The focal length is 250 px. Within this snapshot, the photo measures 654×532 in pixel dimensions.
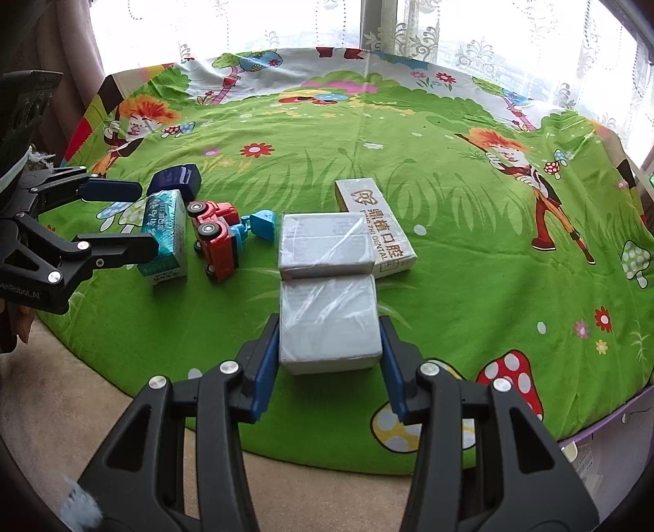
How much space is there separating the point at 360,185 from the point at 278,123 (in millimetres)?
185

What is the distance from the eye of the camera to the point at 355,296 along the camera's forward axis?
0.109 metres

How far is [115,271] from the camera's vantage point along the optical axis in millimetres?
152

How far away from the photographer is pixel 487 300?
0.142 m

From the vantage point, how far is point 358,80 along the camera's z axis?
0.402 m

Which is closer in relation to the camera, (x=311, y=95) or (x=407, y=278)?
(x=407, y=278)

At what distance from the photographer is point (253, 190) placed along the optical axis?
206 mm

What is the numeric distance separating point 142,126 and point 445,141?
48.3cm

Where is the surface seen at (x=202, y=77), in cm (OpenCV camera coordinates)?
(-27.3, -37.2, 38.3)

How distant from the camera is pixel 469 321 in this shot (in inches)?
5.30

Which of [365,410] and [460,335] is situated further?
[460,335]

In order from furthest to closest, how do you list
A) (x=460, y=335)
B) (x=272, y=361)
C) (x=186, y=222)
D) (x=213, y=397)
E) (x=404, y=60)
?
1. (x=404, y=60)
2. (x=186, y=222)
3. (x=460, y=335)
4. (x=272, y=361)
5. (x=213, y=397)

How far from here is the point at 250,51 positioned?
419 millimetres

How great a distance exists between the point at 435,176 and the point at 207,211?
0.656ft

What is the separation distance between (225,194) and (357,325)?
167 millimetres

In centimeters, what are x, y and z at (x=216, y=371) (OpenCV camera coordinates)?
(-3.9, 4.0, 7.3)

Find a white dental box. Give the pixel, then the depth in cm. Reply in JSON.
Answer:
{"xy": [378, 225], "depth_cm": 15.9}

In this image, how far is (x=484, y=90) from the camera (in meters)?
0.378

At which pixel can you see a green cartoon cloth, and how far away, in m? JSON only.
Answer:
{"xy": [470, 253], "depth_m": 0.166}
